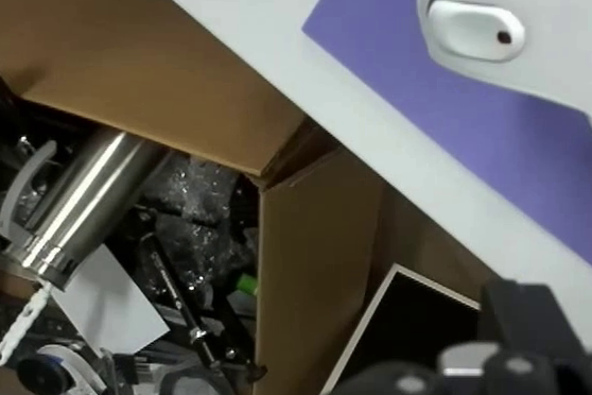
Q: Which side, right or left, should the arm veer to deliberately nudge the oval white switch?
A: right
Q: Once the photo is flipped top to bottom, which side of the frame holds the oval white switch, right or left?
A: right
